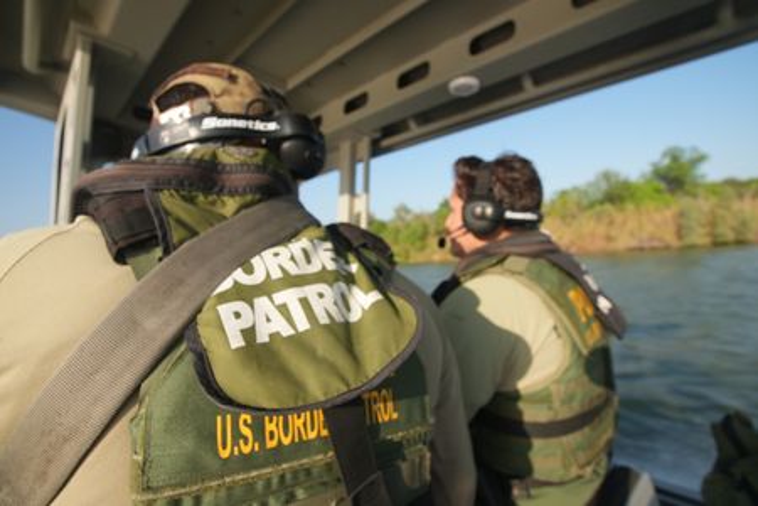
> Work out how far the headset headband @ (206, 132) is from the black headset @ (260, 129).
6.1 cm
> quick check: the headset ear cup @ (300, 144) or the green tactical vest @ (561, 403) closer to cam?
The headset ear cup
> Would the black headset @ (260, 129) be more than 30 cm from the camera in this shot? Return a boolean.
True
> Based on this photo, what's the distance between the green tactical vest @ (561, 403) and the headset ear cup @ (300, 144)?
62.3 cm
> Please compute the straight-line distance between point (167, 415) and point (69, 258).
18.2 cm
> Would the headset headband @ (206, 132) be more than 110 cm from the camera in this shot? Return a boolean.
False
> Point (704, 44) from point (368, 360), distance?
114.0 cm
